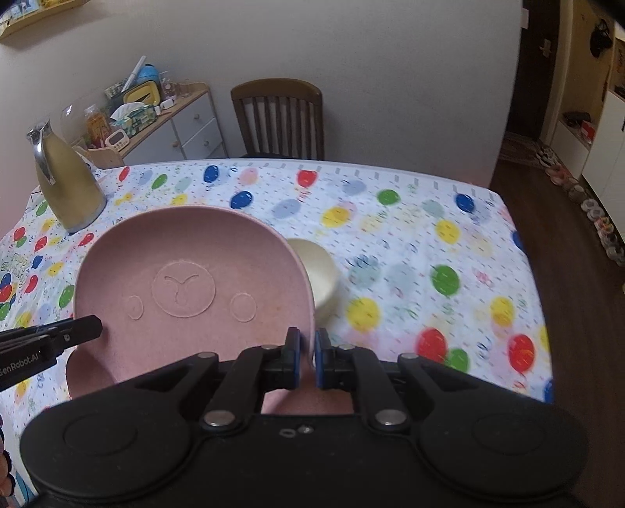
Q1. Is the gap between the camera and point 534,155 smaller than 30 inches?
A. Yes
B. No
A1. B

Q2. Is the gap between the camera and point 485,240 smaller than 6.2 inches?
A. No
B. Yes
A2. A

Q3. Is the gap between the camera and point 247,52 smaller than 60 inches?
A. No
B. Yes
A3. B

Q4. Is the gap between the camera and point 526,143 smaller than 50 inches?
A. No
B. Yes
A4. A

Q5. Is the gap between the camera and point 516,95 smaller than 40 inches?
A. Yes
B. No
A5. B

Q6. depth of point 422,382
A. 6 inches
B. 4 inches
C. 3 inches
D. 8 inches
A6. C

